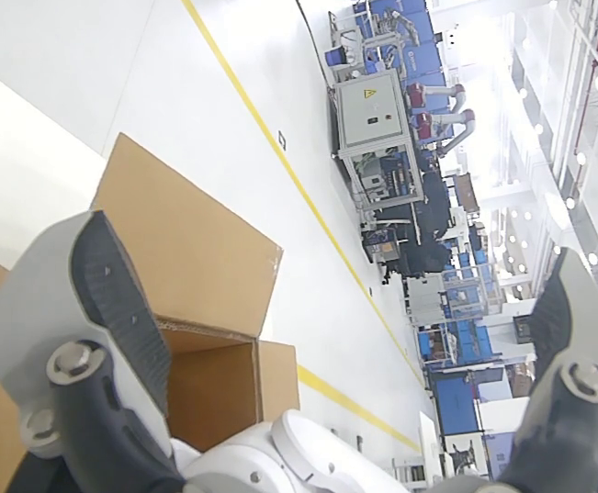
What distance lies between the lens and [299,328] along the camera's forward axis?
2858 millimetres

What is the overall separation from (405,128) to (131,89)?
10.700 ft

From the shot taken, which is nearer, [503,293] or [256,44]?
[256,44]

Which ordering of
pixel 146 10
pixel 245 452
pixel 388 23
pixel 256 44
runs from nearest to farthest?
pixel 245 452, pixel 146 10, pixel 256 44, pixel 388 23

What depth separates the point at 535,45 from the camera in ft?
21.50

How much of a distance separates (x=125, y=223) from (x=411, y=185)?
15.885 feet

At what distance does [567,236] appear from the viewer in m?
6.81

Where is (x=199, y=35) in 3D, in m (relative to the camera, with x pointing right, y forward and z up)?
(-0.529, 2.344, 1.123)

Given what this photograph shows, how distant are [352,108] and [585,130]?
14.971 ft

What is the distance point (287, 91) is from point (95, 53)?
7.109 ft

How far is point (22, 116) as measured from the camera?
49.7cm

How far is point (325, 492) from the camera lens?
26.5 centimetres

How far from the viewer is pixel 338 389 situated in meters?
3.33

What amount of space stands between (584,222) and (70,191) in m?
8.32

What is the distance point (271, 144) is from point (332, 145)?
1.79 metres

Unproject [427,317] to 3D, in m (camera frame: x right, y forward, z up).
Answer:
(2.002, 6.741, -1.107)

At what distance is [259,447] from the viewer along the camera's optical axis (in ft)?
0.88

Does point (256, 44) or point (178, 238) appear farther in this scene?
point (256, 44)

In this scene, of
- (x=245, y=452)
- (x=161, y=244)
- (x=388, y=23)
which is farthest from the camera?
(x=388, y=23)

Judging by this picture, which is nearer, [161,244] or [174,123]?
[161,244]

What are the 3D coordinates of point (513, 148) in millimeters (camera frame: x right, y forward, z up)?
(3550, 6888, 1631)

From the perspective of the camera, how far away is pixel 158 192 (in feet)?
1.25

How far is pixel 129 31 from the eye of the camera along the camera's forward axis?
177.5cm
